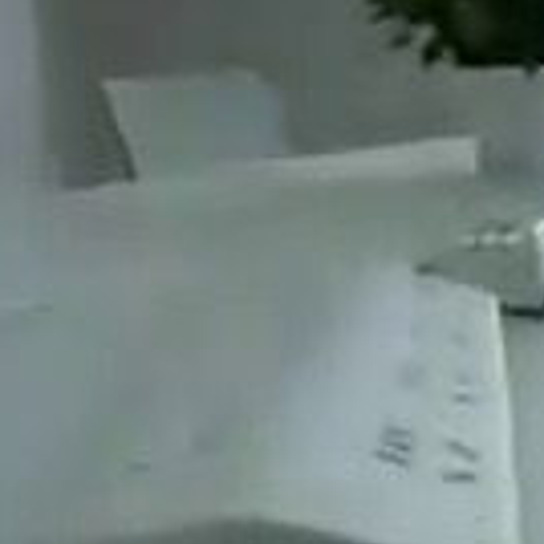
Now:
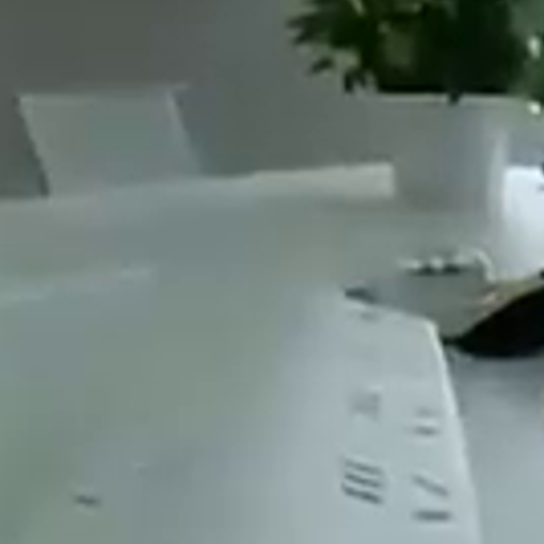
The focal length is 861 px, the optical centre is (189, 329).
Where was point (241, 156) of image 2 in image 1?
[329, 134]
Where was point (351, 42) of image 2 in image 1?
[427, 17]
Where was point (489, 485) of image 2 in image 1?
[534, 450]
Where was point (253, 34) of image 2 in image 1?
[331, 13]
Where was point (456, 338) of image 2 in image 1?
[525, 309]
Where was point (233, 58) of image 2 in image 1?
[316, 37]
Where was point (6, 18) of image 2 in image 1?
[88, 5]
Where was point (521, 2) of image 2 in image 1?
out of view
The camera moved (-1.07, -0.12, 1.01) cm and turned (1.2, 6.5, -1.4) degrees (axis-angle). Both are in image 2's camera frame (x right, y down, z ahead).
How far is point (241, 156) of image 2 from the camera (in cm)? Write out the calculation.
In image 1: (329, 134)
Lens distortion: small
Corrected for the turn = (329, 134) rotated by (-1.2, -6.5, 1.4) degrees = (234, 157)
Parallax in x = 234 - 241 = -7 px, too small to triangulate
Estimated depth ~ 283.0 cm
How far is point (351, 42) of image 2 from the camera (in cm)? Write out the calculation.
In image 1: (427, 17)
Lens distortion: too large to triangulate
Estimated depth ~ 96.1 cm
